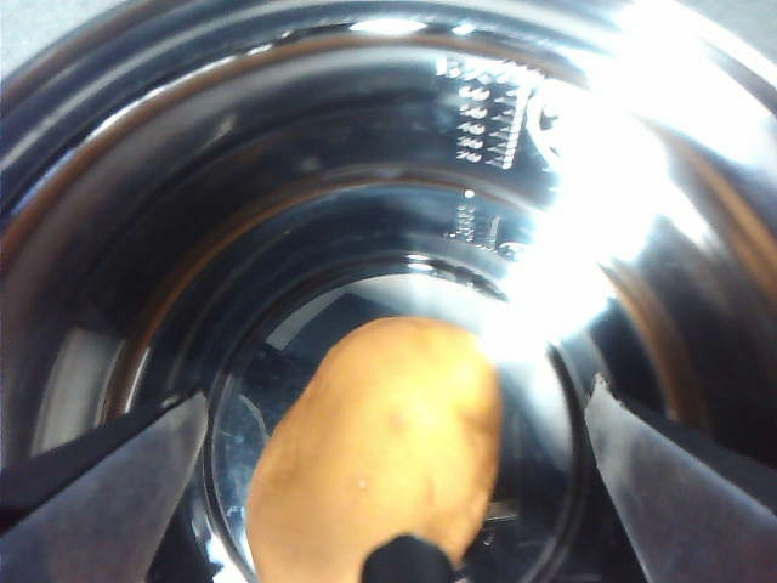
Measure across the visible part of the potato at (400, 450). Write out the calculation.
Physical size ≈ 6.1 cm
Opposite edges: (265, 450), (498, 450)
Apparent size = 498 - 265 = 233 px
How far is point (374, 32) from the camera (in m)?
0.13
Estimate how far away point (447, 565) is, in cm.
11.1
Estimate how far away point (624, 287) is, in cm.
16.6
